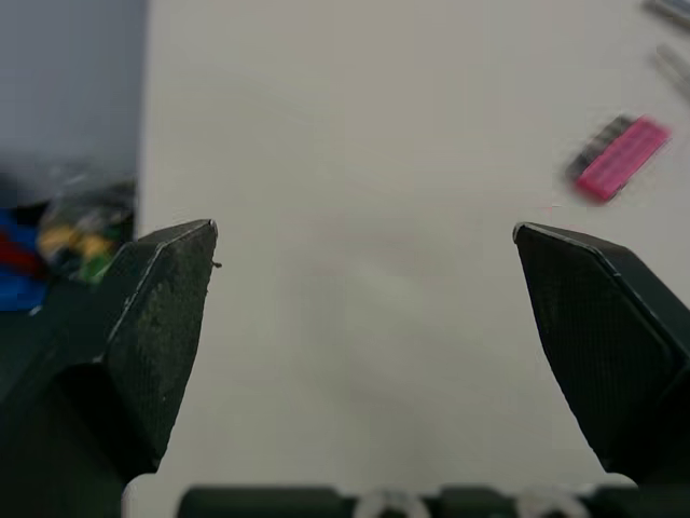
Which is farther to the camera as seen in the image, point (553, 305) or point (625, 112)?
point (625, 112)

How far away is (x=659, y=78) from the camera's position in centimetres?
22.3

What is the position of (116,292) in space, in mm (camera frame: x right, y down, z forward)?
(-34, 5, 61)

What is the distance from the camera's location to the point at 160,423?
0.067 meters

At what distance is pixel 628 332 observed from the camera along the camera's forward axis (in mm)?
62

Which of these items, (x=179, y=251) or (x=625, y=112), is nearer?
(x=179, y=251)

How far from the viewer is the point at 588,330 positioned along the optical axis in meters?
0.071

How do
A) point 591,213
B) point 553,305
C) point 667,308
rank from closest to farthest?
point 667,308 < point 553,305 < point 591,213

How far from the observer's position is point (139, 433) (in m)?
0.061

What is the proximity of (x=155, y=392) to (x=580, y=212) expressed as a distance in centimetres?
19.2

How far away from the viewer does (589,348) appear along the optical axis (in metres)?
0.071

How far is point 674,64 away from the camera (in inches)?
8.91

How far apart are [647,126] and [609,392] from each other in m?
0.197

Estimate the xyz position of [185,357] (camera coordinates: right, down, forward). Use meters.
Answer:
(-0.030, 0.019, 0.079)

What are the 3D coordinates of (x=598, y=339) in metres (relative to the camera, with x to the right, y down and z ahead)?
(0.042, 0.013, 0.068)

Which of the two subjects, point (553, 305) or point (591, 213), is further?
point (591, 213)

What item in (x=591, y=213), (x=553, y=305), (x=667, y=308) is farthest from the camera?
(x=591, y=213)

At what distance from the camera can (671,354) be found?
5.6 cm

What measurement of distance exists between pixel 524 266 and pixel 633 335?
0.038 m

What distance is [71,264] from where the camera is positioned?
91.0cm

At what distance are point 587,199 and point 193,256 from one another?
7.19 inches

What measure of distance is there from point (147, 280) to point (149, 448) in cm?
2.6
